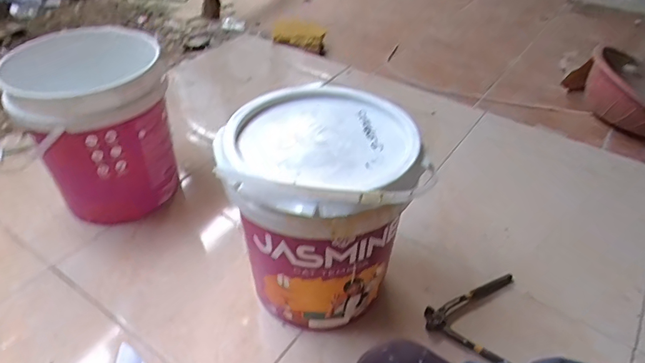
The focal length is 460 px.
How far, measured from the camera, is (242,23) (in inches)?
79.96

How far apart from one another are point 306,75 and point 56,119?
935mm

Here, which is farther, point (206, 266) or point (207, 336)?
point (206, 266)

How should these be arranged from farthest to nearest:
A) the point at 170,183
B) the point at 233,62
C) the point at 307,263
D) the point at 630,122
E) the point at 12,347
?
the point at 233,62, the point at 630,122, the point at 170,183, the point at 12,347, the point at 307,263

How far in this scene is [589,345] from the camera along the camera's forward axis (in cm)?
82.1

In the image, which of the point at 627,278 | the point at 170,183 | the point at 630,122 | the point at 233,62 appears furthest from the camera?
the point at 233,62

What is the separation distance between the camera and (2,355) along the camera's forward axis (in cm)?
75.4

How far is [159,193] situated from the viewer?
39.99 inches

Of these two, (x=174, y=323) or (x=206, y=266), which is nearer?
(x=174, y=323)

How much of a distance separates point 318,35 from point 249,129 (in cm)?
122.9

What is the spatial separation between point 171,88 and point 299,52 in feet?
1.603

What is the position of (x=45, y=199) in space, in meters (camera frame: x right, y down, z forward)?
(-0.628, 0.040, 1.039)

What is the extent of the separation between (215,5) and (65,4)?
2.075 ft

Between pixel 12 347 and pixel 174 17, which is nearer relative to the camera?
pixel 12 347

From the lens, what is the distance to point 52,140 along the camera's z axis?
33.09 inches

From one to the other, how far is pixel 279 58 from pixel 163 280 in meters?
1.226

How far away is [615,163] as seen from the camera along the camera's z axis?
1193 millimetres

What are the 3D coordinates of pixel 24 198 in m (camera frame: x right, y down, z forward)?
(-0.684, 0.039, 1.048)

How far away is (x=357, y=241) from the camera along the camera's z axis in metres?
0.664

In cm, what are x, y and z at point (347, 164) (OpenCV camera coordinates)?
(3.6, -2.5, 67.3)

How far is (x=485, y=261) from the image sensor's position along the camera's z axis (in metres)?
1.004

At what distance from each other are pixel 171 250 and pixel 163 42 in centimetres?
111.1

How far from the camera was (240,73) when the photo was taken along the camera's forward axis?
2012 millimetres
